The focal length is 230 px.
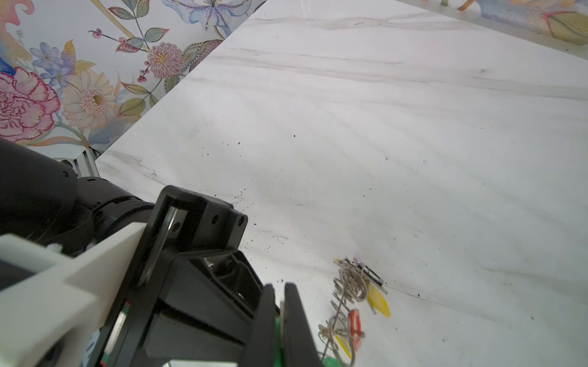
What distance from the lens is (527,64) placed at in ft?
1.182

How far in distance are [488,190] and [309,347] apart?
35.1cm

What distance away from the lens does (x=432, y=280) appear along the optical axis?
29.7 cm

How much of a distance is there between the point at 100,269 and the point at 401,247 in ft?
1.037

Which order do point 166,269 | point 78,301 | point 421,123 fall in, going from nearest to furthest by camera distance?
point 78,301
point 166,269
point 421,123

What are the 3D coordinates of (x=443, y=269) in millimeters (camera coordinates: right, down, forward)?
(179, 95, 298)

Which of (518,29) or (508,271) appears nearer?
(508,271)

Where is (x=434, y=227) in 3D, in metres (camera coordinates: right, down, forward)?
(0.180, 0.052, 0.315)

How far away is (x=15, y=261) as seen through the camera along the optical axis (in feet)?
0.218

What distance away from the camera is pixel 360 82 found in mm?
418

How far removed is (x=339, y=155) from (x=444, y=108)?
0.172m

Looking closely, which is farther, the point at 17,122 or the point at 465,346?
the point at 17,122

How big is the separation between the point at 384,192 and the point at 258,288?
0.253 metres

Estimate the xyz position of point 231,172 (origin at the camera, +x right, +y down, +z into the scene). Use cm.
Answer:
(-11.7, -2.0, 41.6)

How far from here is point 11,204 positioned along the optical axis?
0.360 ft

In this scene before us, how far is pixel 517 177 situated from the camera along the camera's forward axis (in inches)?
12.34

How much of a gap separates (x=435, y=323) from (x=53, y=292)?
33.8cm

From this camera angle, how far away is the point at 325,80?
43.7 cm

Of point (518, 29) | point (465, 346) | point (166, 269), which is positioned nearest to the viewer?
point (166, 269)

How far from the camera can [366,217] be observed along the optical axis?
0.338 metres

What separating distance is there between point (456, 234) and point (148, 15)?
27.19 inches

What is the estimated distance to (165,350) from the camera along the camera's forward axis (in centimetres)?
11.1
